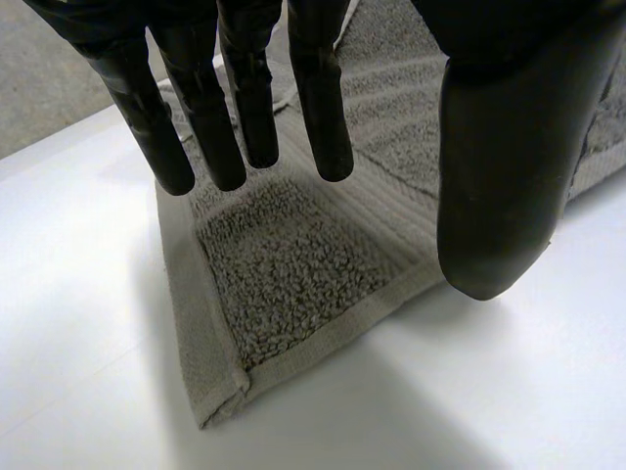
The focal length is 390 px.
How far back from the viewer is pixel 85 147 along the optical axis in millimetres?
452

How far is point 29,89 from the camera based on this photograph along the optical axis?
1.699 ft

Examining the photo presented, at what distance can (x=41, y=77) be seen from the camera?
519mm

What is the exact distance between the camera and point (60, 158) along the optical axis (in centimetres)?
44.8

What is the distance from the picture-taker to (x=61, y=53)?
1.705 ft

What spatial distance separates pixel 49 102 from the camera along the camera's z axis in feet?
1.751

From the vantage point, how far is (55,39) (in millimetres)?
511

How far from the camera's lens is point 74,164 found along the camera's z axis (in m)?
0.415

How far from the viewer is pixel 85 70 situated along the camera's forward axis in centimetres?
54.1
